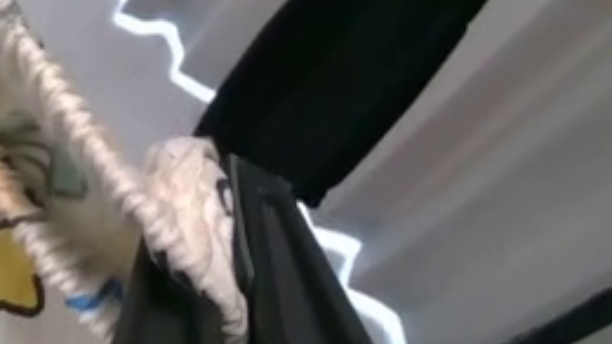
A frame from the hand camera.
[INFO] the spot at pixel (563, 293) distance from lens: 1108 millimetres
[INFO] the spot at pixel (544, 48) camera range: 1050 millimetres
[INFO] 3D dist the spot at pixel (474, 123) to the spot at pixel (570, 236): 194 millimetres
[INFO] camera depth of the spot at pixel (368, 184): 1226 millimetres
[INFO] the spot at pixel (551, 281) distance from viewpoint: 1108 millimetres
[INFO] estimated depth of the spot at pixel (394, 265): 1224 millimetres
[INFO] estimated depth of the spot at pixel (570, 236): 1084 millimetres
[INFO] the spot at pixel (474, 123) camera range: 1117 millimetres
